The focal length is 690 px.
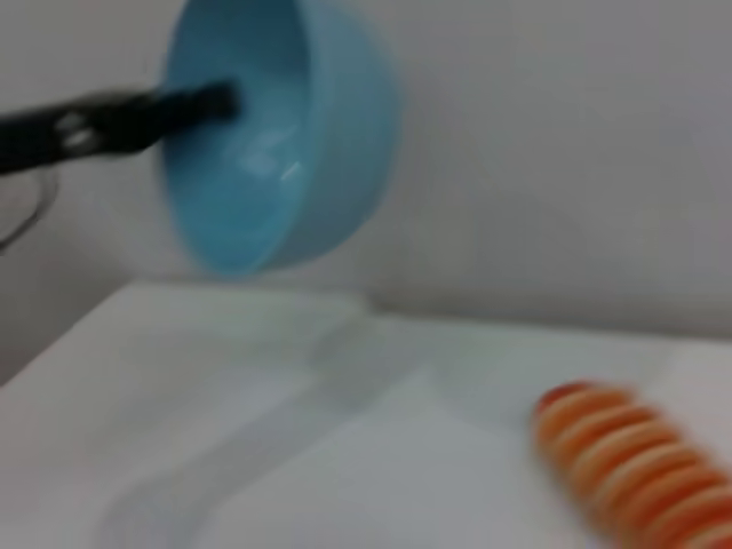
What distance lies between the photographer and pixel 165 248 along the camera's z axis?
710 mm

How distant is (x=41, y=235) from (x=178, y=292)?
185 mm

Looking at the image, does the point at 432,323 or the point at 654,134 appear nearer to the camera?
the point at 654,134

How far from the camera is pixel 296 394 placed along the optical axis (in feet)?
1.757

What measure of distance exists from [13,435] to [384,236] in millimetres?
408

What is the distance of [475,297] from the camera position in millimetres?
528

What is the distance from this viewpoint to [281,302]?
669 mm

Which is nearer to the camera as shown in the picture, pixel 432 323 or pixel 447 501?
pixel 447 501

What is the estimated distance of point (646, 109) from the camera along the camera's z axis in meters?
0.390

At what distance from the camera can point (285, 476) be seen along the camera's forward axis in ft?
1.500

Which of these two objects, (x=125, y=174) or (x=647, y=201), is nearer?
(x=647, y=201)

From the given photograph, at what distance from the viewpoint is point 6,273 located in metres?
0.937

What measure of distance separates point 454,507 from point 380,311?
231mm

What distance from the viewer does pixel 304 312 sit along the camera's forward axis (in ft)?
2.103

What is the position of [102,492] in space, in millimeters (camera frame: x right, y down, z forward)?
(-203, 162, 522)

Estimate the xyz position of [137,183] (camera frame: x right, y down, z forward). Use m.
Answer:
(-0.222, -0.087, 0.655)

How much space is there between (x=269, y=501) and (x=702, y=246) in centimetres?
31.2

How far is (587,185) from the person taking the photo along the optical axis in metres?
0.434

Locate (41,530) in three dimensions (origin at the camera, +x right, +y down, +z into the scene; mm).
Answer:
(-244, 187, 514)

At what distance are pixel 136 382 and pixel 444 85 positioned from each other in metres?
0.404

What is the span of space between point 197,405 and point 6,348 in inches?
25.86
